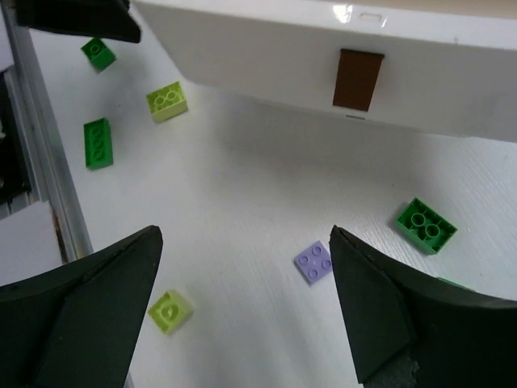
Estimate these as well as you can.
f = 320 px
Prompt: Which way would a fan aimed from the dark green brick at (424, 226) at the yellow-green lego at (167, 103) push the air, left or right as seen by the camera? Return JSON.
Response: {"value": "left"}

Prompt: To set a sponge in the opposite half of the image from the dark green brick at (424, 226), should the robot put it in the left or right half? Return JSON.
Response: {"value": "left"}

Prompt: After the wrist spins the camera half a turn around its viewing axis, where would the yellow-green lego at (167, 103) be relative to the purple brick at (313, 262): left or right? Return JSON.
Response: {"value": "right"}

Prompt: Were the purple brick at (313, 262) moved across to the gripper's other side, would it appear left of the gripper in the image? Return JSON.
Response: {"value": "yes"}

